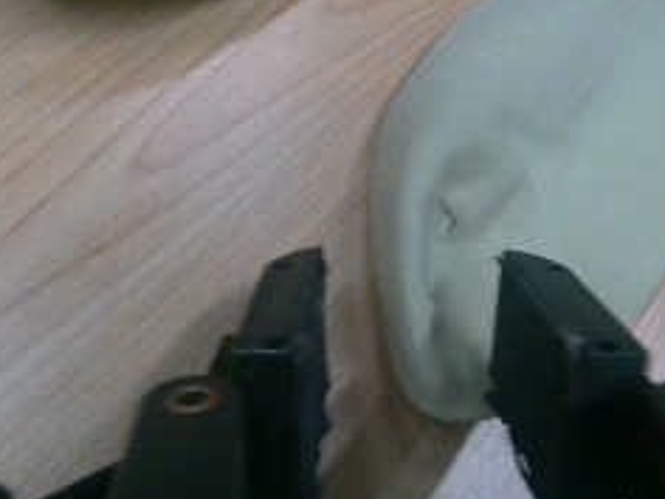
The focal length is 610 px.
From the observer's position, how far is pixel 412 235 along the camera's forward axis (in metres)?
0.107

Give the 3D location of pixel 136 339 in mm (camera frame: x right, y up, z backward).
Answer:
(-33, -16, -105)

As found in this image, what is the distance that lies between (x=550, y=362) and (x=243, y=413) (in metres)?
0.038

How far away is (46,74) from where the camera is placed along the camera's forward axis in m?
0.123

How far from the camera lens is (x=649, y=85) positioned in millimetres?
146

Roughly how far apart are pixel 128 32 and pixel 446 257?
0.263ft

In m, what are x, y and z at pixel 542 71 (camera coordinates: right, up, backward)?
(0.045, 0.038, -0.131)

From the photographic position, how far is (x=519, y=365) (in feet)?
0.274

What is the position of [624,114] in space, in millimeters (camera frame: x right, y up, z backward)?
(68, 31, -141)

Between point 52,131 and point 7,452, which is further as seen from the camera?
point 52,131

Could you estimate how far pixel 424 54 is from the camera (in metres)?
0.142

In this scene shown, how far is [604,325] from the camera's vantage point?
7.3cm

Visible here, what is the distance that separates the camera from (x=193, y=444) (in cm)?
6.2

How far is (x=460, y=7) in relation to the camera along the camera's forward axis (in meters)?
0.150

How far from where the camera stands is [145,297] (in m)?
0.108

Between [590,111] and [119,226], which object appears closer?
[119,226]

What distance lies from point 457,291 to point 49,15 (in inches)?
3.91

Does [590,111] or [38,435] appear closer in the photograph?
[38,435]

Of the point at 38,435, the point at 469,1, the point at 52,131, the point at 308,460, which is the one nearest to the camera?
the point at 308,460

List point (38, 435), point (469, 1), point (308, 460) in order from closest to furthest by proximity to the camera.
point (308, 460)
point (38, 435)
point (469, 1)

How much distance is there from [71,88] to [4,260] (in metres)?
0.037

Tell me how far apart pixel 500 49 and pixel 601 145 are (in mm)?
32
